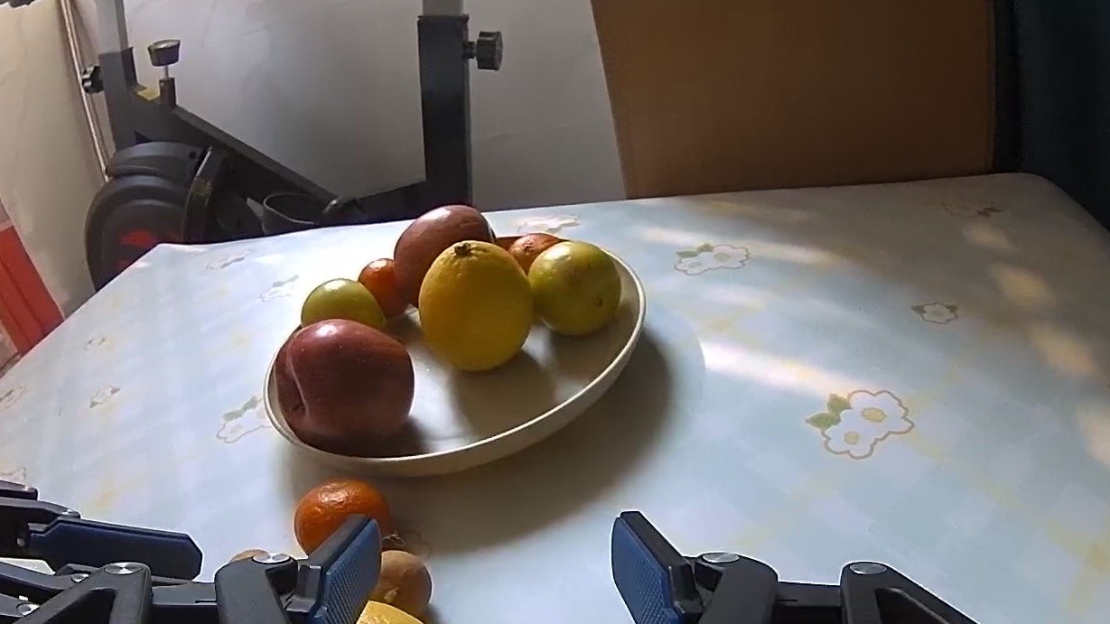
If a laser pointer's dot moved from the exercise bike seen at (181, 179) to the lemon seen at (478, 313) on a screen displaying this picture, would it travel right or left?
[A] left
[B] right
B
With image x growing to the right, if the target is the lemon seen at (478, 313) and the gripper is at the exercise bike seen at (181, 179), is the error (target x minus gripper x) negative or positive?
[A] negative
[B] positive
B
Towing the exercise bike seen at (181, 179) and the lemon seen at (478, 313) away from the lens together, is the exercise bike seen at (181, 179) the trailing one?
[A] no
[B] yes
A
